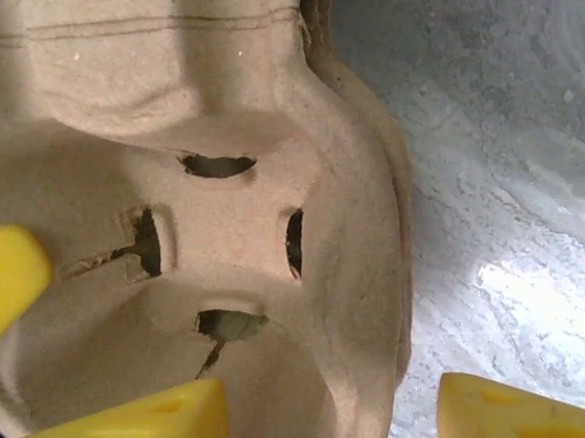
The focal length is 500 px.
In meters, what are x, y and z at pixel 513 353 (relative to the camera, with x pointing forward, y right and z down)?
(0.146, 0.067, 0.041)

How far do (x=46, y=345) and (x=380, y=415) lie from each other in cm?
8.9

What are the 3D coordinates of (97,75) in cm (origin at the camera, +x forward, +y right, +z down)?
(9.7, -3.7, -2.7)

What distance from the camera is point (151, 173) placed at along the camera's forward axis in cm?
14.4

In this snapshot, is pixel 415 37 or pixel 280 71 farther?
pixel 415 37

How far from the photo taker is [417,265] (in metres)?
0.155

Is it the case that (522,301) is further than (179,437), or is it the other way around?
(522,301)

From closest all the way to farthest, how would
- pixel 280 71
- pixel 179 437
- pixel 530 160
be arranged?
pixel 179 437
pixel 280 71
pixel 530 160

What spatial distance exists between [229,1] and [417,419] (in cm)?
14.8

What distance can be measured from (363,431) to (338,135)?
2.29 inches

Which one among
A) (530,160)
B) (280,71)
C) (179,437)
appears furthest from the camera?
(530,160)

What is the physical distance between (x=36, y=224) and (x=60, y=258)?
0.011 meters

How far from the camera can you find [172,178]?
0.468 feet

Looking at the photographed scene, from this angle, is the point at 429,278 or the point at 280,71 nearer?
the point at 280,71

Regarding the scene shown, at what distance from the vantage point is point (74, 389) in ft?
0.445

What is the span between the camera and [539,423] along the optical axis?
6.9 centimetres

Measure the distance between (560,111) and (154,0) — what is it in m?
0.097

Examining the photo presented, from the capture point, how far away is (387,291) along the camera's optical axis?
9.2cm

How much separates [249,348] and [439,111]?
0.087 metres

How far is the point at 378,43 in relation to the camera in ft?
0.461

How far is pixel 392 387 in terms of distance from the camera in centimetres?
9.5

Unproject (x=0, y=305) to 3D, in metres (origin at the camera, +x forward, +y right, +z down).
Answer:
(0.111, -0.063, 0.019)

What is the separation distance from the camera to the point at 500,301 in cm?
14.3
